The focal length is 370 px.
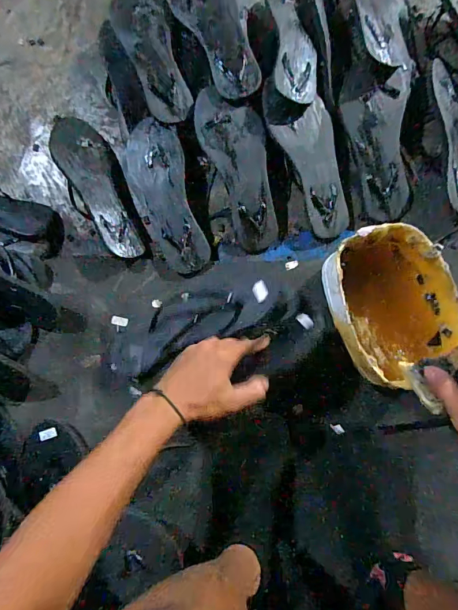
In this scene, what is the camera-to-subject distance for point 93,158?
56.9cm

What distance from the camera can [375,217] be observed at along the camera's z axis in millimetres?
552

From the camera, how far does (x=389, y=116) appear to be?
0.528 meters

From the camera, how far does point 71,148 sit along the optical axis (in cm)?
55.7

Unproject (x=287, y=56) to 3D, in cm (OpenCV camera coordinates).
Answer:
(8.1, -34.3, 50.8)

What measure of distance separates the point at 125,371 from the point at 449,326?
435 mm

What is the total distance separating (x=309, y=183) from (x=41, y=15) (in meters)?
0.588

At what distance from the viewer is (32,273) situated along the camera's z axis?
0.534 meters

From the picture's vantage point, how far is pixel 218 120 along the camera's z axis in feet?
1.753

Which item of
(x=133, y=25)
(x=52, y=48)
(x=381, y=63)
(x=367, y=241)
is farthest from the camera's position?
(x=52, y=48)

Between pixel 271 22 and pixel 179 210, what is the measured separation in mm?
310

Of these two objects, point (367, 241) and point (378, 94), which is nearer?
point (367, 241)

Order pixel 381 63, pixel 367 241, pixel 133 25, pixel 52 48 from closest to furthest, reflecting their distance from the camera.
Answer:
1. pixel 367 241
2. pixel 381 63
3. pixel 133 25
4. pixel 52 48

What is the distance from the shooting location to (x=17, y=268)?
0.525 m

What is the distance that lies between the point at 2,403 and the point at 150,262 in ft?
0.907

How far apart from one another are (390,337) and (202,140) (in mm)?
382

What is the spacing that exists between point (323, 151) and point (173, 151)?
222 millimetres

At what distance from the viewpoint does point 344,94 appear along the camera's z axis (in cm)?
53.3

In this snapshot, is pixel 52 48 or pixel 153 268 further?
pixel 52 48

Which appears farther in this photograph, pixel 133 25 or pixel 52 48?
pixel 52 48

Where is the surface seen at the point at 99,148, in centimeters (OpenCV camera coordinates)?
(-20.6, -24.9, 58.6)

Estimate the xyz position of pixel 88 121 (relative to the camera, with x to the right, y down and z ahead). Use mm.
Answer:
(-232, -303, 608)

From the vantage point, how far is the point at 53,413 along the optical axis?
1.701 ft
